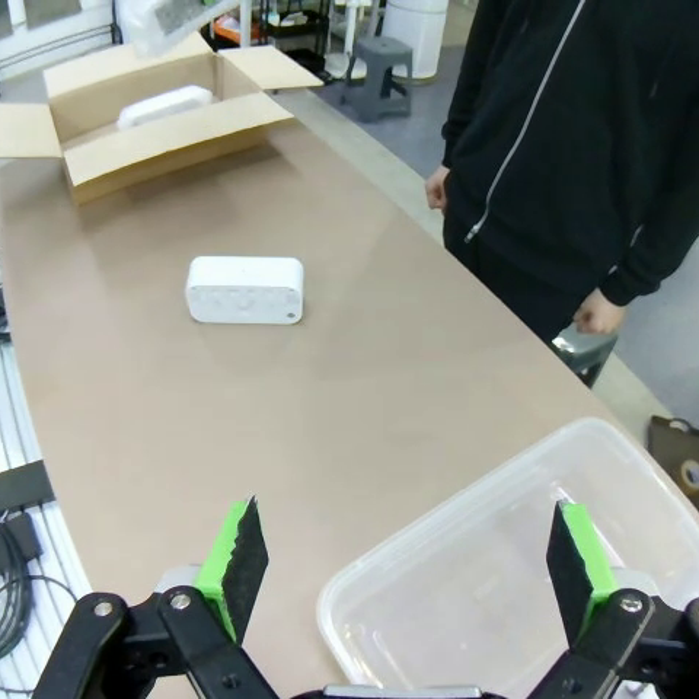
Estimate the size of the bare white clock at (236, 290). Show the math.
Real span ≈ 13.7 cm
Endpoints: (185, 290), (303, 290)
Apparent span = 303 - 185 = 118 px
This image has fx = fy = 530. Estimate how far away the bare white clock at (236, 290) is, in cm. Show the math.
Distance = focal length * real span / apparent span = 530 * 13.7 / 118 = 61.5 cm
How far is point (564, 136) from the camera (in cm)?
64.9
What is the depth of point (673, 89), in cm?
53.8
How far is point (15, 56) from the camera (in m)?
2.823
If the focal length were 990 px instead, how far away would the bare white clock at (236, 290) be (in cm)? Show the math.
Distance = focal length * real span / apparent span = 990 * 13.7 / 118 = 114.9 cm
